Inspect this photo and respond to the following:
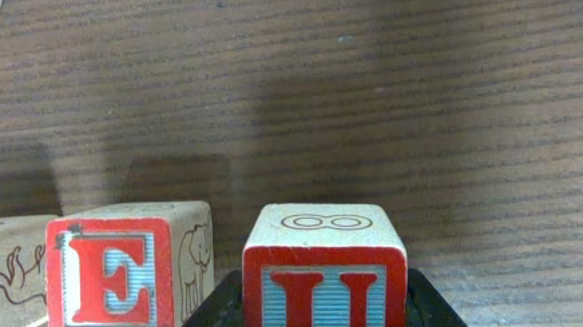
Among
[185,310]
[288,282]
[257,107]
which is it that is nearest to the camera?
[288,282]

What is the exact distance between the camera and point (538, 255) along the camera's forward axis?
0.384 feet

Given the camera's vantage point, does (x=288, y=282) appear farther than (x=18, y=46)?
No

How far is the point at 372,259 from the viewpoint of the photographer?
7.7 centimetres

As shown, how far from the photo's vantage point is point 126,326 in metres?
0.101

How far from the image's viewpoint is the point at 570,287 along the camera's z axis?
11.6cm

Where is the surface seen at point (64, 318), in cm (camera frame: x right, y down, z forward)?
(-5.2, 3.5, 10.3)

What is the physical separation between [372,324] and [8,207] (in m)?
0.118

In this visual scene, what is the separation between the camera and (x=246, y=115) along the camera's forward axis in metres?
0.126

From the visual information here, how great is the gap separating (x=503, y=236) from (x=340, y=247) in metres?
0.065

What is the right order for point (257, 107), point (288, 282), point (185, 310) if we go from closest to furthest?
point (288, 282)
point (185, 310)
point (257, 107)

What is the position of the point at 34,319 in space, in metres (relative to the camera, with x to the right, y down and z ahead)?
(-0.068, 0.041, 0.120)

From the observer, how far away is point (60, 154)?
13.4 centimetres

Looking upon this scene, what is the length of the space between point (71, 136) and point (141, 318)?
6.3 cm

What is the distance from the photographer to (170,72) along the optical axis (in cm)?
12.9

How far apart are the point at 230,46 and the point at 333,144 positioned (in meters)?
0.041

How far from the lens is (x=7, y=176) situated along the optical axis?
5.37 inches

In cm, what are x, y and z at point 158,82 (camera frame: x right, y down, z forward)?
(-3.9, -2.4, 12.9)

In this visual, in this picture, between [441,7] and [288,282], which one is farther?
[441,7]

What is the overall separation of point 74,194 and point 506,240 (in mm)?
126

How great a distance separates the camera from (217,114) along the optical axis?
0.418ft
